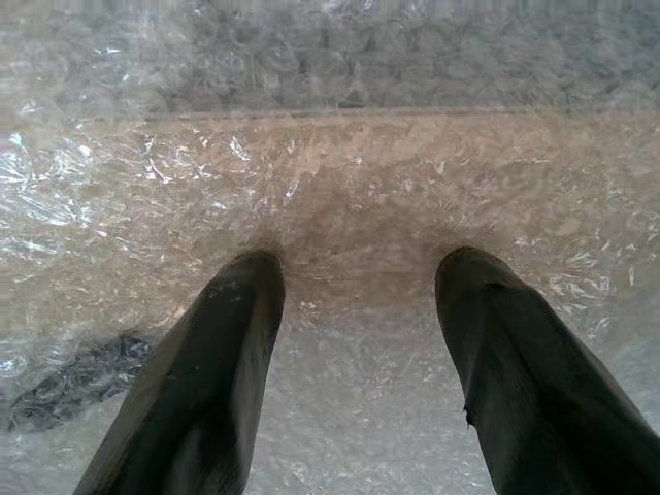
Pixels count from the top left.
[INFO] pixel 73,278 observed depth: 10 centimetres
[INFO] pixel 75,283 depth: 10 centimetres
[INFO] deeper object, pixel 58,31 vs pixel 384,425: pixel 384,425
